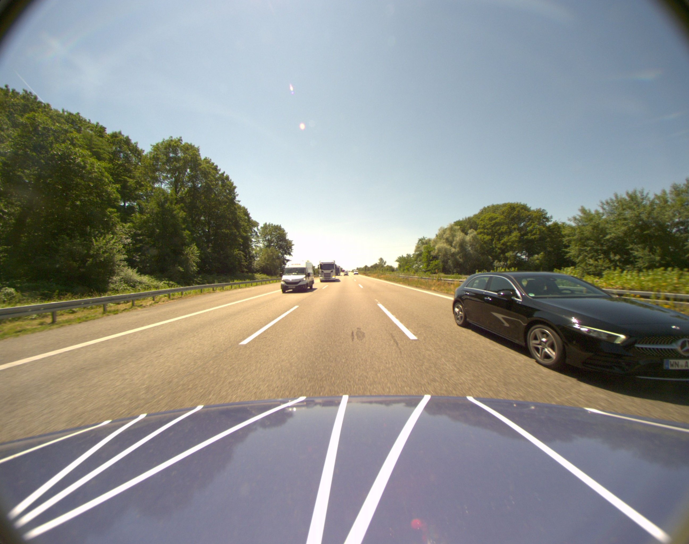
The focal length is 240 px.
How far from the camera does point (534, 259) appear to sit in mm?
69874

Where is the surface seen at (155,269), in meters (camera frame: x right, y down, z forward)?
(-28.05, -0.80, 35.69)

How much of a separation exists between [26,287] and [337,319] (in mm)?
24943

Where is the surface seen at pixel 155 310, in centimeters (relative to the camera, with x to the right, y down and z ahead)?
(-942, 179, 1195)

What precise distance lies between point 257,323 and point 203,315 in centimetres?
362

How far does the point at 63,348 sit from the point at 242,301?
8943mm

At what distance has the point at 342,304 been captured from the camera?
474 inches

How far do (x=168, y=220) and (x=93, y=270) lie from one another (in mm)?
18091

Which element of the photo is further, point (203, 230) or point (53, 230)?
point (203, 230)

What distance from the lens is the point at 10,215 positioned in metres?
21.4

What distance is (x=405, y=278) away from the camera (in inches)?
1165

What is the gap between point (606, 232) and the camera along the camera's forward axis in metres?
30.7

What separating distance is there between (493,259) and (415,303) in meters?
74.0

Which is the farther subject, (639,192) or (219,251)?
(219,251)

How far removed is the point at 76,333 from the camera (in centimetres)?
748

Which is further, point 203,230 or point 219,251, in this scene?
point 219,251

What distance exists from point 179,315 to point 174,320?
1.33m

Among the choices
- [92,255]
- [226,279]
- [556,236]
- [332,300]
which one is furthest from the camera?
[556,236]

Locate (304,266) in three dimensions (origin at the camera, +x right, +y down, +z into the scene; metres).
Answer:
(-3.47, -0.70, 20.23)

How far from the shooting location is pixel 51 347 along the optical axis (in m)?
6.06

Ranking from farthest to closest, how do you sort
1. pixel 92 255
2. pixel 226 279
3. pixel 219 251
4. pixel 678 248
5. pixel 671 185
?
1. pixel 219 251
2. pixel 226 279
3. pixel 671 185
4. pixel 678 248
5. pixel 92 255

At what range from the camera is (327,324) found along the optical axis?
7.69m

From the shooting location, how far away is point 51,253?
84.0ft
